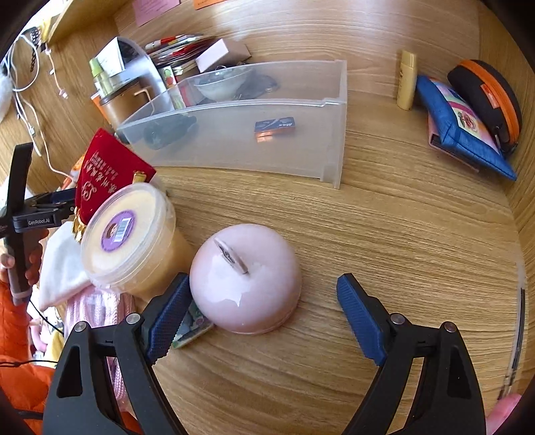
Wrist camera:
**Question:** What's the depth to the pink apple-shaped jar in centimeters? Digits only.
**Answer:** 9

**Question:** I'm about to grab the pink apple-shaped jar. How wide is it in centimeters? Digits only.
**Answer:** 6

